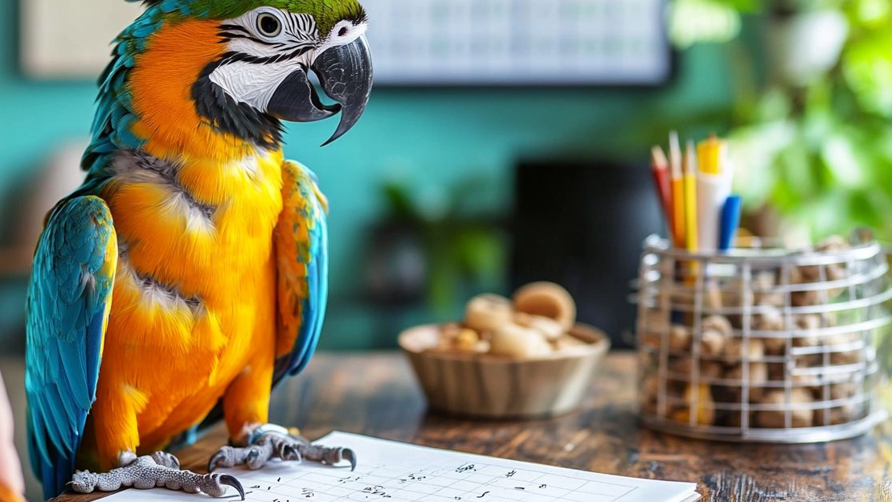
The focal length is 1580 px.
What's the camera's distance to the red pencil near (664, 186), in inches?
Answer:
38.0 inches.
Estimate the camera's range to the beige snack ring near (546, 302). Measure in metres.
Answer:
1.079 metres.
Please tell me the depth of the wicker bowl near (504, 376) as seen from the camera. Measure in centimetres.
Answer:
97.5 centimetres.
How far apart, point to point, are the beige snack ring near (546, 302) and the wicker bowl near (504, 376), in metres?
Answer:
0.118 metres.
